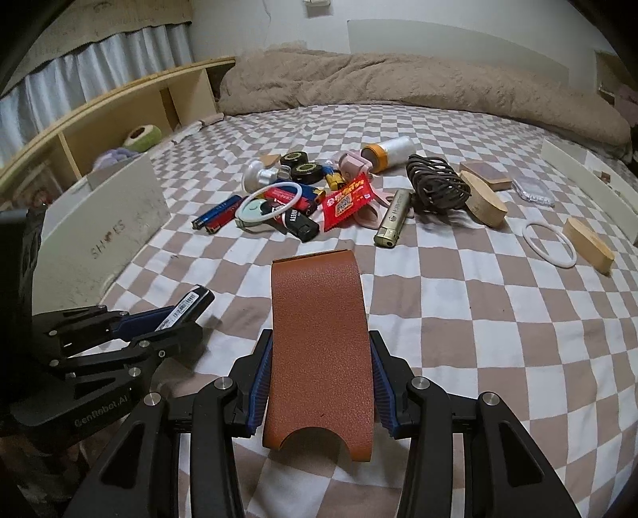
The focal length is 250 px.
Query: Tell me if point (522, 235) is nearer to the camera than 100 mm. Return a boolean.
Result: false
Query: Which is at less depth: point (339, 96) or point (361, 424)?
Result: point (361, 424)
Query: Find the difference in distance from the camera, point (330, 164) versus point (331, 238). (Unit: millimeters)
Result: 105
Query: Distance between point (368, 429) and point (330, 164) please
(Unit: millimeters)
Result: 342
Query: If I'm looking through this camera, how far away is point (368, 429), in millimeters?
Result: 81
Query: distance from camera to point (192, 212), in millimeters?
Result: 336
